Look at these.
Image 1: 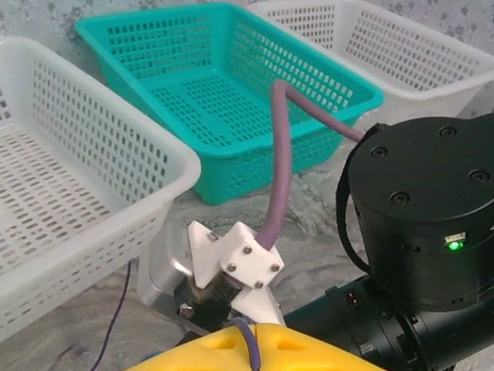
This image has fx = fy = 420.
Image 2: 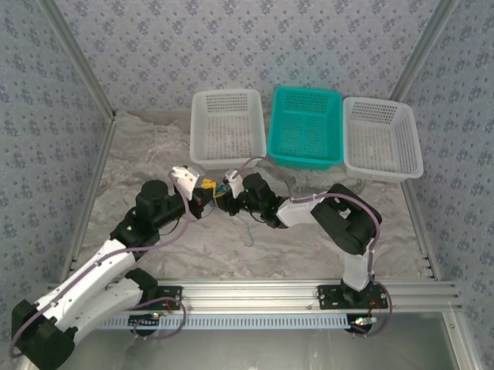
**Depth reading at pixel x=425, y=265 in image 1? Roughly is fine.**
About 6 inches.

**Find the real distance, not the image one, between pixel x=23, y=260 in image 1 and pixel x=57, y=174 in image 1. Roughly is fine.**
About 5 inches.

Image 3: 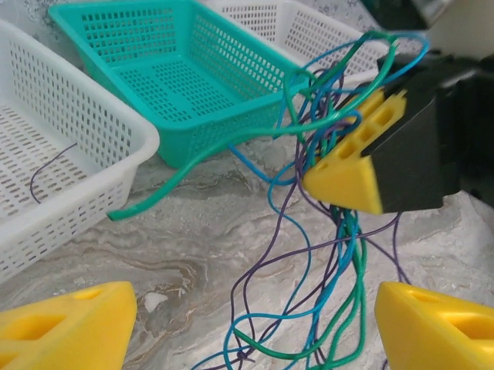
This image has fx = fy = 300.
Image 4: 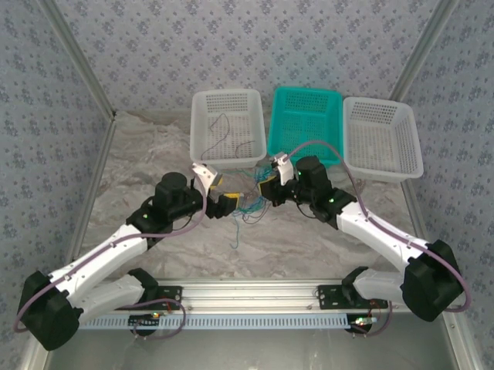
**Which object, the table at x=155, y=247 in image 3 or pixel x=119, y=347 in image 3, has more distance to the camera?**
The table at x=155, y=247 in image 3.

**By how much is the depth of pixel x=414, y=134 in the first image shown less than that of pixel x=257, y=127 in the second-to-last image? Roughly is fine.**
12 inches.

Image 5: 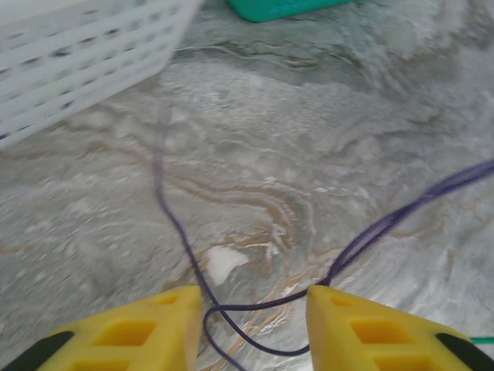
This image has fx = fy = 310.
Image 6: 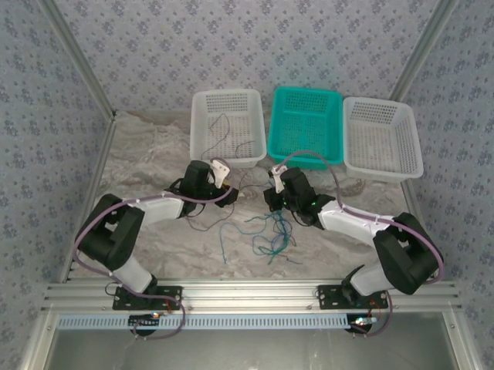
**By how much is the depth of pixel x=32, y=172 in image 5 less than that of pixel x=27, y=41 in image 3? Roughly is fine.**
9 inches.

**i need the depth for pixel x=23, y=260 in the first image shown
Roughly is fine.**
About 15 inches.

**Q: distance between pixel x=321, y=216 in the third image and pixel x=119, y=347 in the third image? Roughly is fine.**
About 14 inches.

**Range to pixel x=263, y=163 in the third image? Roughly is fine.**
About 18 inches.

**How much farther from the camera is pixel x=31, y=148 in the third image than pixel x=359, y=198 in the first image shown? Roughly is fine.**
9 inches.

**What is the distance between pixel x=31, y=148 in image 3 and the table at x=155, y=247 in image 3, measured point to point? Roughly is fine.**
About 9 inches.

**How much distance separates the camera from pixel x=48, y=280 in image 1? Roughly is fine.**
About 12 inches.

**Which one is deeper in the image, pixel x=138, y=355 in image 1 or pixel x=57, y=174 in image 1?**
Pixel x=57, y=174 in image 1.

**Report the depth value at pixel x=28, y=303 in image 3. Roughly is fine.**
About 11 inches.

